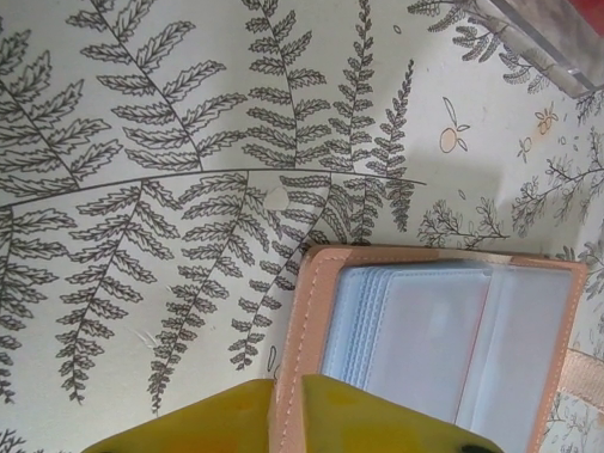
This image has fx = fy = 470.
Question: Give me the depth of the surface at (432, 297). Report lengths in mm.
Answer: approximately 137 mm

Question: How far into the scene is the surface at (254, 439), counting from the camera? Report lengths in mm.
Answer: approximately 66 mm

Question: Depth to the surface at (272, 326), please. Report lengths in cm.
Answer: approximately 11.9 cm

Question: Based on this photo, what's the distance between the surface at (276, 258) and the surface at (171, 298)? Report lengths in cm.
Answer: approximately 2.8 cm

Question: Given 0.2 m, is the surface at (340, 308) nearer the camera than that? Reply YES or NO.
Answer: YES

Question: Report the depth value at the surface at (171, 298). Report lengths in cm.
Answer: approximately 9.9 cm

